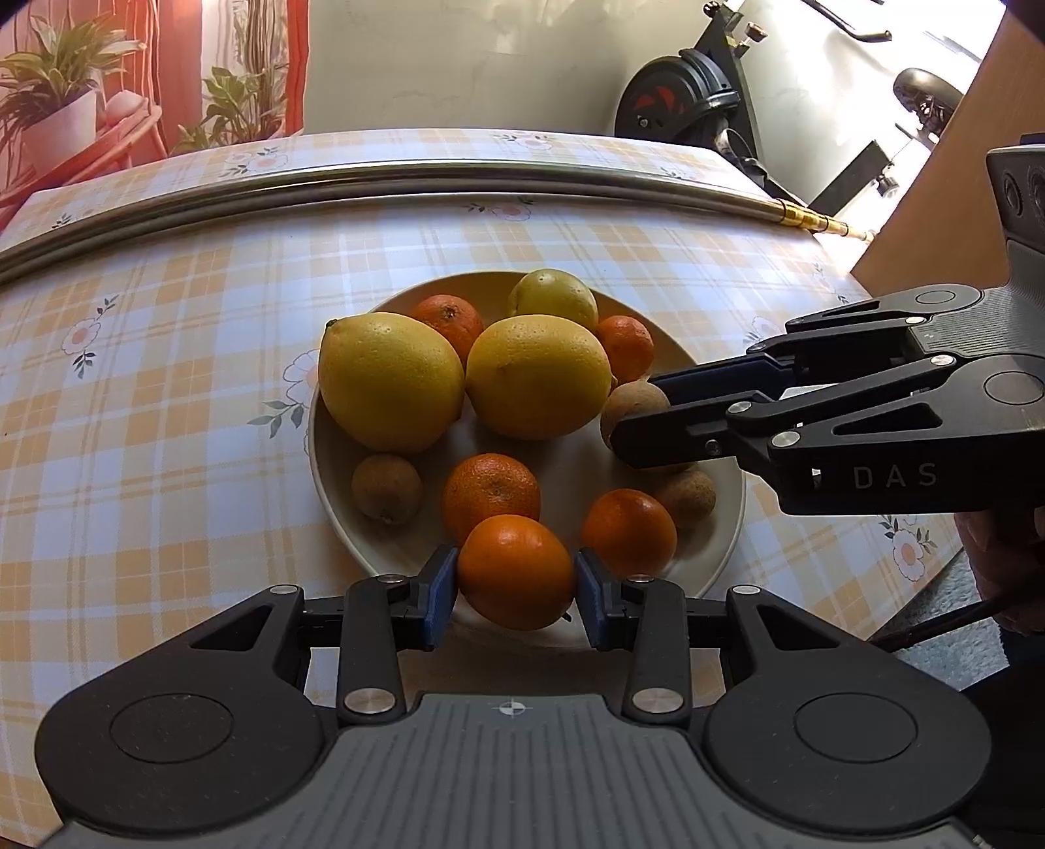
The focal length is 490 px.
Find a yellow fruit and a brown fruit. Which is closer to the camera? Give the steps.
Yellow fruit: pixel (390, 375), depth ≈ 17.0 cm
Brown fruit: pixel (687, 496), depth ≈ 20.0 cm
Compare the depths: 17.0 < 20.0
Answer: yellow fruit
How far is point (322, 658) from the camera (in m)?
0.159
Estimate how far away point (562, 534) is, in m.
0.203
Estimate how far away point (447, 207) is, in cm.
33.4
